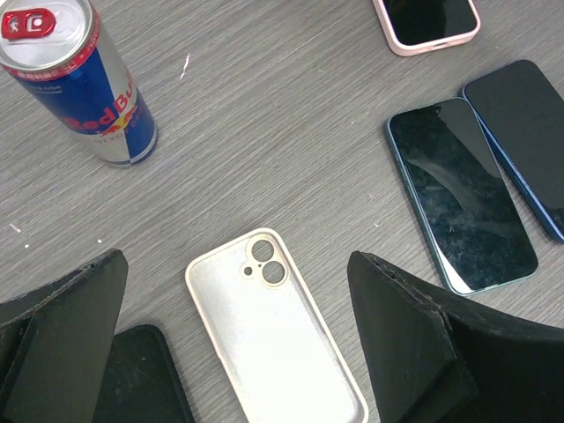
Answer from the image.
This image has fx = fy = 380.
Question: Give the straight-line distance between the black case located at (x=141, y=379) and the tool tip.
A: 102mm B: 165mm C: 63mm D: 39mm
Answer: B

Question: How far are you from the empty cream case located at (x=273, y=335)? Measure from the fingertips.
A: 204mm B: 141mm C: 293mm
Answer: B

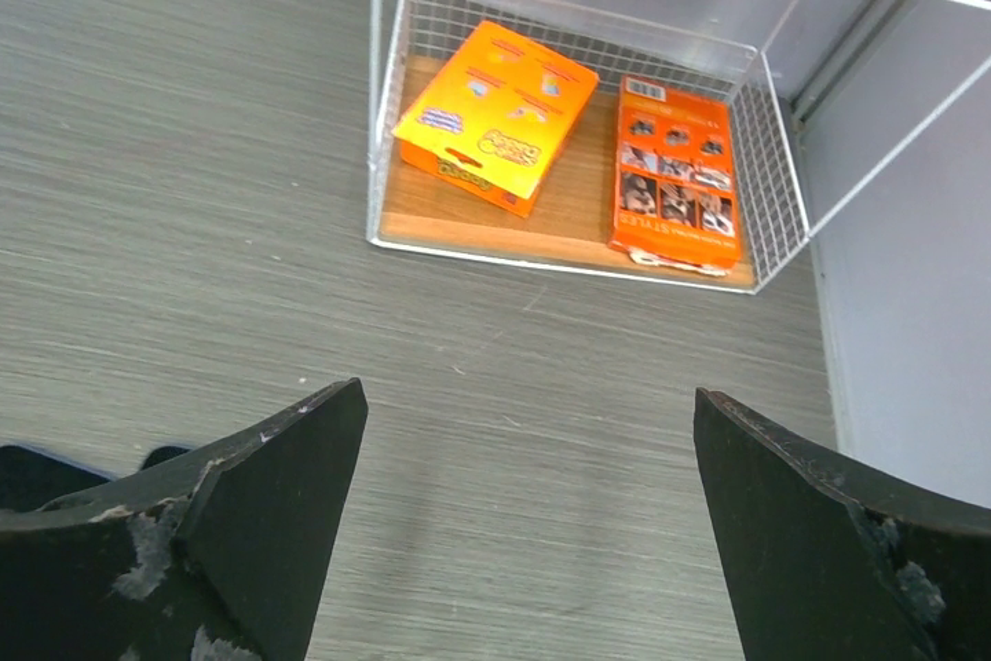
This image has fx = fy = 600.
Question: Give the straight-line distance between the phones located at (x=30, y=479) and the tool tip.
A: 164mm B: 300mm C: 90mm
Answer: B

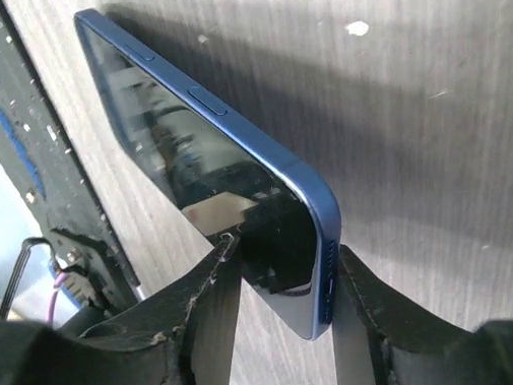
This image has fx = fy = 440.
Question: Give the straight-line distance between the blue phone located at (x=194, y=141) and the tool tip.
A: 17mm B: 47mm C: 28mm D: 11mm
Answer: B

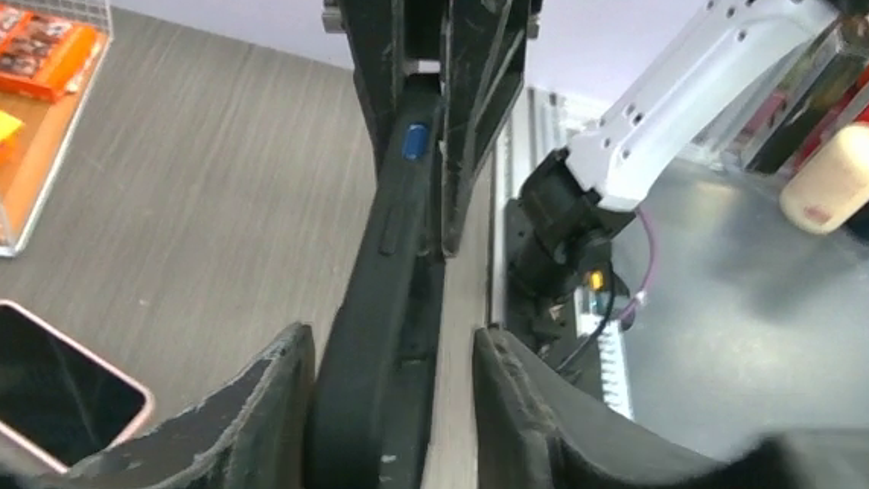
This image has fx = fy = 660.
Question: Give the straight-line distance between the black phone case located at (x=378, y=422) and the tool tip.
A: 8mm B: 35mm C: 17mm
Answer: B

